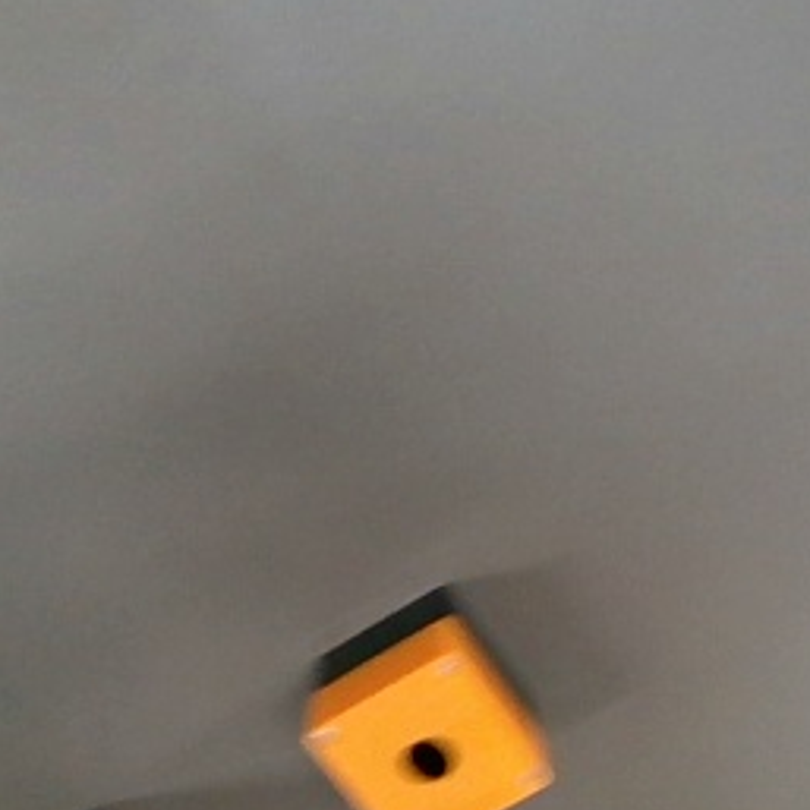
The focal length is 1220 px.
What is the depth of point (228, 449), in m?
0.518
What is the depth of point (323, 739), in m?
0.501
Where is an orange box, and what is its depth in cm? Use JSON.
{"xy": [420, 729], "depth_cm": 49.9}
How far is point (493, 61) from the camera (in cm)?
46.7
